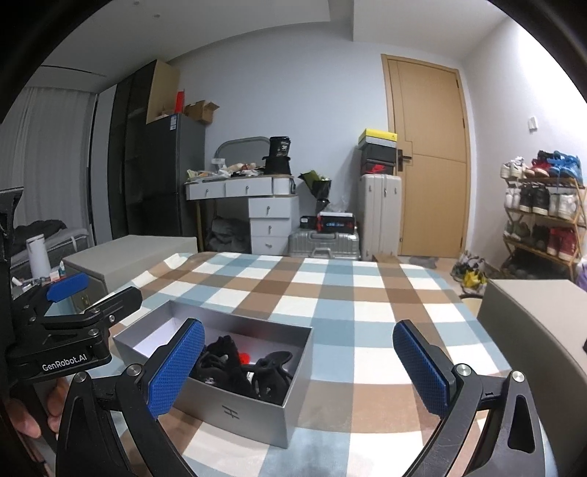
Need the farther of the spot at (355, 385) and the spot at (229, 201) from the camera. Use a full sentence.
Of the spot at (355, 385) and the spot at (229, 201), the one with the larger depth is the spot at (229, 201).

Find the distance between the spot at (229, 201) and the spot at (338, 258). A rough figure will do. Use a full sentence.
Measured in 3D, the distance from the spot at (229, 201) to the spot at (338, 258) is 1.3 metres.

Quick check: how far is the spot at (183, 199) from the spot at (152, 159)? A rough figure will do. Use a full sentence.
The spot at (183, 199) and the spot at (152, 159) are 0.6 metres apart.

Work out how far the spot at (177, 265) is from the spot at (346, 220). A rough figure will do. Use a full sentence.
The vector from the spot at (177, 265) to the spot at (346, 220) has a length of 1.1 metres.

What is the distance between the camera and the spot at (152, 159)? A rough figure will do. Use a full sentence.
The z-distance from the camera to the spot at (152, 159) is 1.7 metres.

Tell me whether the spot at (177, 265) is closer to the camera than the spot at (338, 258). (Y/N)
Y

